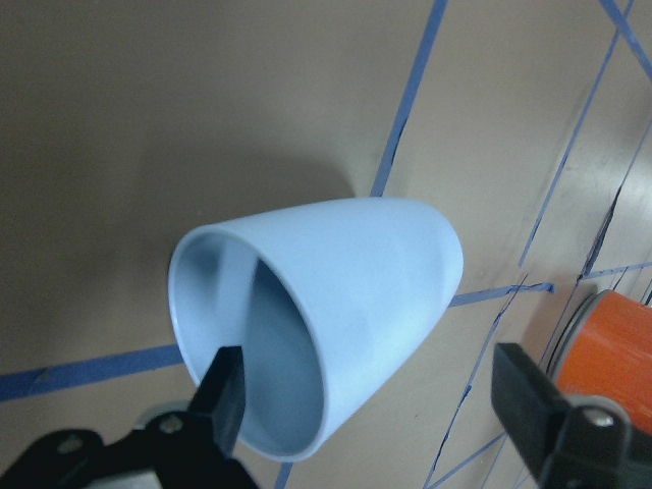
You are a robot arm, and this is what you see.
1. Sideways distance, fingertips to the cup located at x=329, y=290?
Left: 0.5 in.
